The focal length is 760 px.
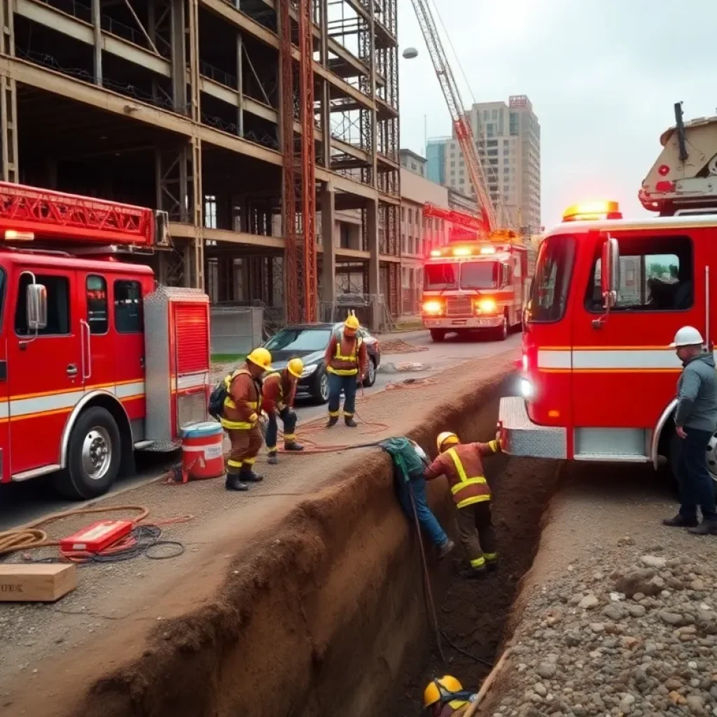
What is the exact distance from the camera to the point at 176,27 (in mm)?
25516

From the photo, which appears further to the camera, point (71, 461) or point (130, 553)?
point (71, 461)

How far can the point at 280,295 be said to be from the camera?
4891 cm

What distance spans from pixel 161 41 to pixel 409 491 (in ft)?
76.7

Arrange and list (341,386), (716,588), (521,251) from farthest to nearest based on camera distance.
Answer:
(521,251), (341,386), (716,588)

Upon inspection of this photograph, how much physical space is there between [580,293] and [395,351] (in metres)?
19.7

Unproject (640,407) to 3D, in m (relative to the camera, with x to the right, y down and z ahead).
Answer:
(2.75, 0.48, 7.43)

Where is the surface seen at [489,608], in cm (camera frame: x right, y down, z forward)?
(151, 288, 875)

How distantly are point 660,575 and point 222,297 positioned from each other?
3954cm

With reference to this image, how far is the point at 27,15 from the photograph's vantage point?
62.8 ft

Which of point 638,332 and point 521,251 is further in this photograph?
point 521,251

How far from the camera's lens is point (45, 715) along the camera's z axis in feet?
12.2

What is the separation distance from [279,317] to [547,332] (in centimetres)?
3019

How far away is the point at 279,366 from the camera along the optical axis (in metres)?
14.2

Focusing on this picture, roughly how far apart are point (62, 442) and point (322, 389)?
7.57 metres

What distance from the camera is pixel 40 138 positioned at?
26984 millimetres

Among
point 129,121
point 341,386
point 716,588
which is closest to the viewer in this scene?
point 716,588

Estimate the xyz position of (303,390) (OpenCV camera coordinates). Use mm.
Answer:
(-1056, 612, 14602)

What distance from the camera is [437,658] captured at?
840 centimetres

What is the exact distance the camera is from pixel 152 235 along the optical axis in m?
9.79

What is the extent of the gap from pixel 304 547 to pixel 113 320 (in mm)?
3838

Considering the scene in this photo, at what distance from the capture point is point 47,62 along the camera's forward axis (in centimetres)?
2661

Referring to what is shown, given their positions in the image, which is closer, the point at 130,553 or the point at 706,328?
the point at 130,553
